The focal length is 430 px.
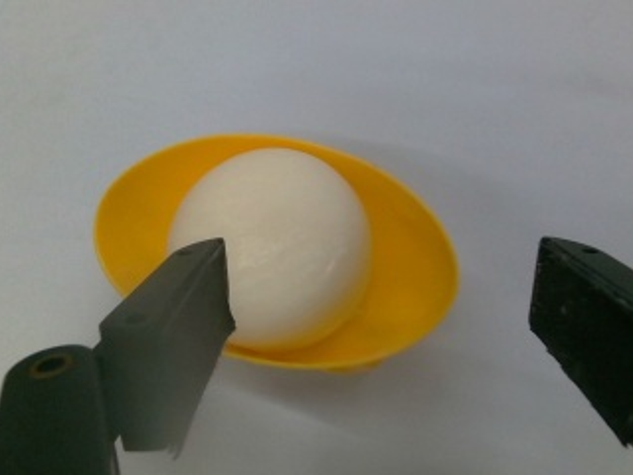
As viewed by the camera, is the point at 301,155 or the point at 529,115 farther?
the point at 529,115

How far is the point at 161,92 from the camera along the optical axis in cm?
25.1

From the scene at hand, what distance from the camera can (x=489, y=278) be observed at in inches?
6.93

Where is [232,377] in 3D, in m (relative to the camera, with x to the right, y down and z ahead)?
(-0.035, 0.059, 0.185)

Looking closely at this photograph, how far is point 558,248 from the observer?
84mm

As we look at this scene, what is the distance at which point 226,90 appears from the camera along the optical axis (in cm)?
24.1

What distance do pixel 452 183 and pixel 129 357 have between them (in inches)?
6.36

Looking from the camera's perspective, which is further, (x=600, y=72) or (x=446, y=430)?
(x=600, y=72)

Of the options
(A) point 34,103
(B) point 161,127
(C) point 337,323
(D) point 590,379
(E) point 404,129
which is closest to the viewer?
(D) point 590,379

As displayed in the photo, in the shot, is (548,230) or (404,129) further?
(404,129)

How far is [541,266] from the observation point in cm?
8.7

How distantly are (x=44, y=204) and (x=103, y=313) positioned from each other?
0.077 m

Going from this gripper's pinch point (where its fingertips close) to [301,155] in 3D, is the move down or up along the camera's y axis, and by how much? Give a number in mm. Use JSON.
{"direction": "up", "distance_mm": 36}

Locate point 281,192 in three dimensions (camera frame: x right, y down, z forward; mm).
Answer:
(-11, -15, 142)

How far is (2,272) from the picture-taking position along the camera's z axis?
229mm

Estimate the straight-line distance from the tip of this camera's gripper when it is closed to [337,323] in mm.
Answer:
47

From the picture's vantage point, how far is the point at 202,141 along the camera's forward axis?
0.535 ft

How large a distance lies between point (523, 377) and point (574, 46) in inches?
6.39

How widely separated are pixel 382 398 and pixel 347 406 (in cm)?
1.5

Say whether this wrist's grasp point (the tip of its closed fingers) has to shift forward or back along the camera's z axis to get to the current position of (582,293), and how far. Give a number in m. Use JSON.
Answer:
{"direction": "back", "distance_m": 0.036}

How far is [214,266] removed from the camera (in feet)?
0.288

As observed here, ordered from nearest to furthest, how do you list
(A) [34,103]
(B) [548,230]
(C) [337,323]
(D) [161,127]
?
(C) [337,323]
(B) [548,230]
(D) [161,127]
(A) [34,103]

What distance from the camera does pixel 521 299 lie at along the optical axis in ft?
0.559

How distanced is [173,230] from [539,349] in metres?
0.145

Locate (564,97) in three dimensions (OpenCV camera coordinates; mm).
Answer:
(118, -66, 196)

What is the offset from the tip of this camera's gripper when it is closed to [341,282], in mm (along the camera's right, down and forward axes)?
(-7, 8, 30)

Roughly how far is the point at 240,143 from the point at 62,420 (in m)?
0.123
